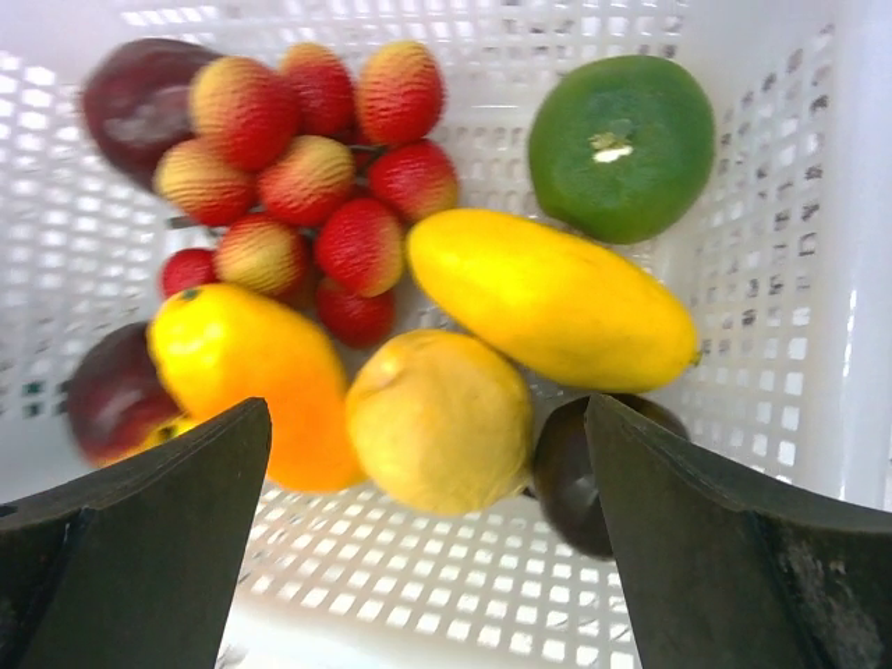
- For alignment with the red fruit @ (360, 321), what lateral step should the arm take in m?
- 0.033 meters left
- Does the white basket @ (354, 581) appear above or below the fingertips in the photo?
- Below
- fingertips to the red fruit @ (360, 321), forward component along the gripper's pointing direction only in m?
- 0.081 meters
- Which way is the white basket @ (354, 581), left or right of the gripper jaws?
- Left
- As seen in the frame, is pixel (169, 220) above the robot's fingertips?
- Yes
